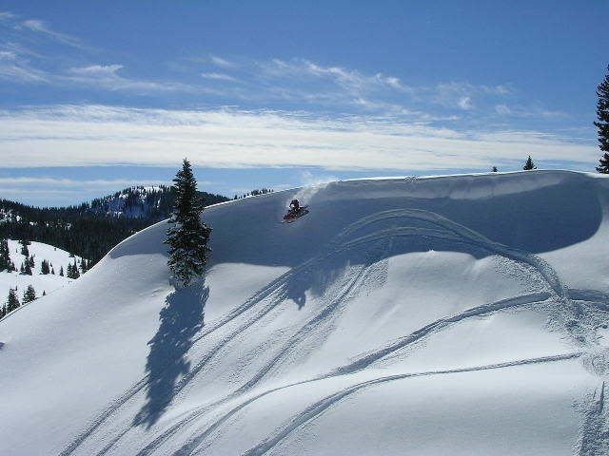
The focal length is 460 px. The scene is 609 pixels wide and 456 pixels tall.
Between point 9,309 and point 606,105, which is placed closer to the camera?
point 606,105

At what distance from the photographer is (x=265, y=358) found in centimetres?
1883

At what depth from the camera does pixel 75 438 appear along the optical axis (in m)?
17.3

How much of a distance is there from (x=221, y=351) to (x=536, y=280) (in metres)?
14.0

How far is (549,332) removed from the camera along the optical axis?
643 inches

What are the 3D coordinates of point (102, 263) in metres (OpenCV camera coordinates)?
(-14.09, 2.49, 31.89)

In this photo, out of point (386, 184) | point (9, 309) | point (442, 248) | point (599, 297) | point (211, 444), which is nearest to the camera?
point (211, 444)

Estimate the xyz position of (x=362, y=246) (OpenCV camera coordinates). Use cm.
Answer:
(325, 105, 2583)

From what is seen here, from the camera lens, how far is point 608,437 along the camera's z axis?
37.7 feet

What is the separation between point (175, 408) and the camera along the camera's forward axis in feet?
56.7

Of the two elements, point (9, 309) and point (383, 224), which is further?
point (9, 309)

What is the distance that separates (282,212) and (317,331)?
13.0 meters

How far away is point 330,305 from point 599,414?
1170 centimetres

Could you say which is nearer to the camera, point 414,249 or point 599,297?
point 599,297

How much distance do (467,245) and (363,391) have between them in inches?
467

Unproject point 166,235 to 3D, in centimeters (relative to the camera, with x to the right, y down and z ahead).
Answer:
(-928, 48, 3088)

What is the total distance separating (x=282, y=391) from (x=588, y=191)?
20.5 metres

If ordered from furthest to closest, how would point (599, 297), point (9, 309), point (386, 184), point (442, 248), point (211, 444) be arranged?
1. point (9, 309)
2. point (386, 184)
3. point (442, 248)
4. point (599, 297)
5. point (211, 444)

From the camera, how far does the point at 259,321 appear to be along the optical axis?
2155 cm

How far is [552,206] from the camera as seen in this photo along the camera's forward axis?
83.1 ft

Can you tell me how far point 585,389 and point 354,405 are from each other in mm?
6598

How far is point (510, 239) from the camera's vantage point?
23547 millimetres

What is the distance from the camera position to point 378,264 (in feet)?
78.1
